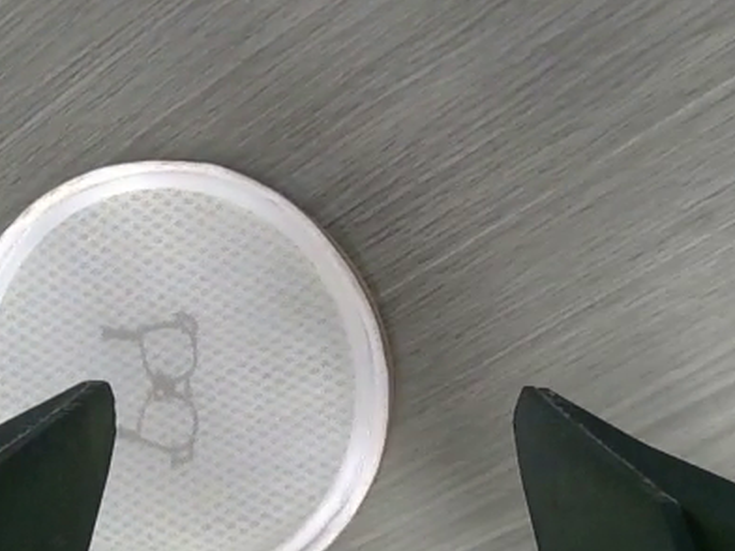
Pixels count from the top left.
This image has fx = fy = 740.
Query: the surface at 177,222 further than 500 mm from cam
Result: no
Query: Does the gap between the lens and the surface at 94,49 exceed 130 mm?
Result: yes
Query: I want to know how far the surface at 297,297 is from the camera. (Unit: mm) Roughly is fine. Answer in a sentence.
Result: From the viewpoint of this photo, the surface at 297,297 is 261 mm away.
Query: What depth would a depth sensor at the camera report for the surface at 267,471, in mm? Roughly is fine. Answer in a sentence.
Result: In this image, the depth of the surface at 267,471 is roughly 263 mm.
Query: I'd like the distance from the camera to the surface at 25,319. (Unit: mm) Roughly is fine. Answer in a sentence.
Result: The depth at the surface at 25,319 is 274 mm.
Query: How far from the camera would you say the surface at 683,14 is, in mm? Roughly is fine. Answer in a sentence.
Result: The surface at 683,14 appears at a camera distance of 240 mm.
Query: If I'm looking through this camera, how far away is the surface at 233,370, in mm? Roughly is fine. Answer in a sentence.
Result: The camera is separated from the surface at 233,370 by 266 mm.
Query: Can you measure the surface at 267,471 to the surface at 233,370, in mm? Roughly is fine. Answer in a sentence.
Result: Going straight from the surface at 267,471 to the surface at 233,370 covers 39 mm.
